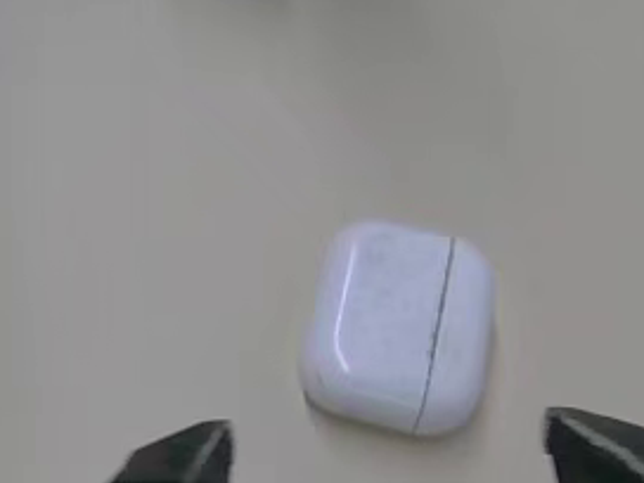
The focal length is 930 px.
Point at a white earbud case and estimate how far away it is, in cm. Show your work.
Position in the image: (396, 325)
Opposite edges: (379, 427), (427, 231)
Size in pixels = √((427 − 379)² + (427 − 231)²) = 202 px
Real size ≈ 4.8 cm
Distance = focal length × real size / size in pixels = 930 × 4.8 / 202 = 22.1 cm
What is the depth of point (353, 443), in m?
0.22
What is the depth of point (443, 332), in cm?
20.8
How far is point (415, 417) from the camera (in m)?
0.20
